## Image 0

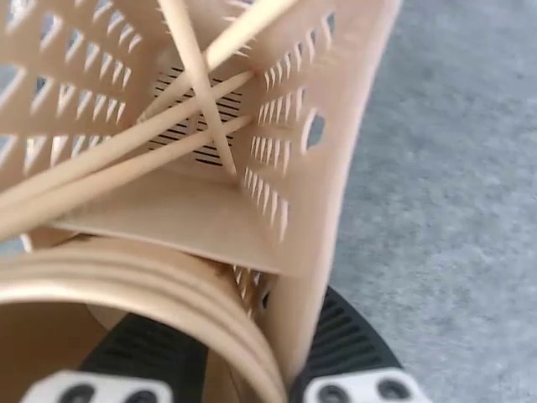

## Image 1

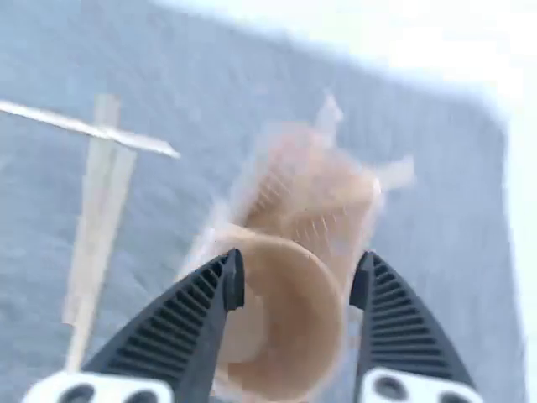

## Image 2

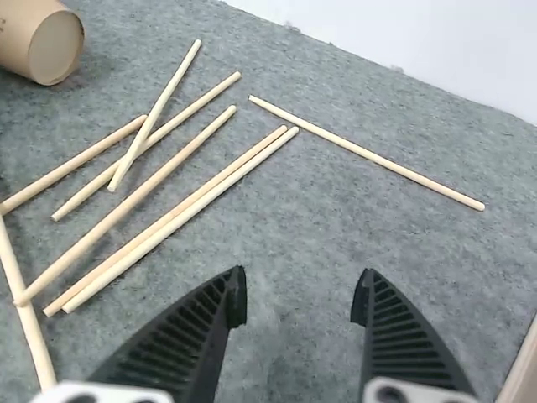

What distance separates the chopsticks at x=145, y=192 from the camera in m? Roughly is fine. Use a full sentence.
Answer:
By my estimate, the chopsticks at x=145, y=192 are 0.24 meters from the camera.
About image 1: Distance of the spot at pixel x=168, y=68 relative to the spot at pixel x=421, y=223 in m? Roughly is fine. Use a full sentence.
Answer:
Between the spot at pixel x=421, y=223 and the spot at pixel x=168, y=68, the distance is 0.32 meters.
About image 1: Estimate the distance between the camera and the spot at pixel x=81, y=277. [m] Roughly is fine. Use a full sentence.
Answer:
Along the camera's viewing axis, the spot at pixel x=81, y=277 is 0.32 meters out.
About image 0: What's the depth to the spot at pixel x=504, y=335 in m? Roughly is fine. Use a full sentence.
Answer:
The spot at pixel x=504, y=335 sits 0.27 meters from the camera.
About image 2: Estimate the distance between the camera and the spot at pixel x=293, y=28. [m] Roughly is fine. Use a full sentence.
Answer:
The camera sees the spot at pixel x=293, y=28 at a depth of 0.40 meters.
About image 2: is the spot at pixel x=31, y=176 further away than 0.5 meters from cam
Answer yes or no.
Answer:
no
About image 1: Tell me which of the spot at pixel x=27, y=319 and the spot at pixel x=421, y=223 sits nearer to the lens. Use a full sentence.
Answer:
Between the spot at pixel x=27, y=319 and the spot at pixel x=421, y=223, the one closer to the camera is the spot at pixel x=27, y=319.
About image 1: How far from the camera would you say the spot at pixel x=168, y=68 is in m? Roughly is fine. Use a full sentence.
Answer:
From where the picture was taken, the spot at pixel x=168, y=68 is about 0.40 meters away.
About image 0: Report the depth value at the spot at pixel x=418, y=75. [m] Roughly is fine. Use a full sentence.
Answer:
The spot at pixel x=418, y=75 is at a depth of 0.23 meters.
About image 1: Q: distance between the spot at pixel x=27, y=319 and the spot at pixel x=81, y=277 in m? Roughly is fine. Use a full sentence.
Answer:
From the spot at pixel x=27, y=319 to the spot at pixel x=81, y=277 it is 0.05 meters.
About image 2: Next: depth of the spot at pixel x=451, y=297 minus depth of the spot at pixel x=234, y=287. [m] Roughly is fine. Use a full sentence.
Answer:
The depth of the spot at pixel x=451, y=297 minus the depth of the spot at pixel x=234, y=287 comes out to 0.12 meters.
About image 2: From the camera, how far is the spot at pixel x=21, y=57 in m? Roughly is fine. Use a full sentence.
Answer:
Relative to the camera, the spot at pixel x=21, y=57 sits at a depth of 0.24 meters.
